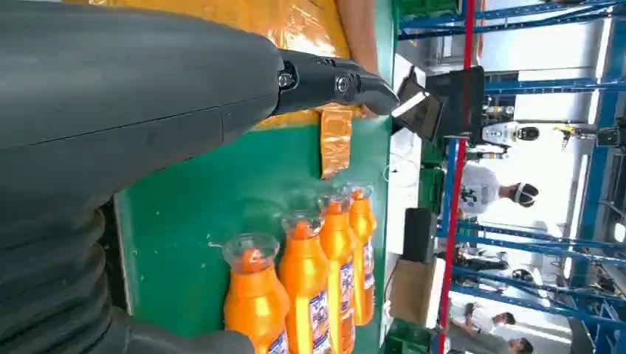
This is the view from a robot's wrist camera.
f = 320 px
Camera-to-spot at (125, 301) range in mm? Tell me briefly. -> Maybe 257 millimetres.
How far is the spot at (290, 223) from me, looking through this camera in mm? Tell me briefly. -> 451 millimetres from the camera.
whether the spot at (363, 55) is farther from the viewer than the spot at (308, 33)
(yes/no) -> Yes.
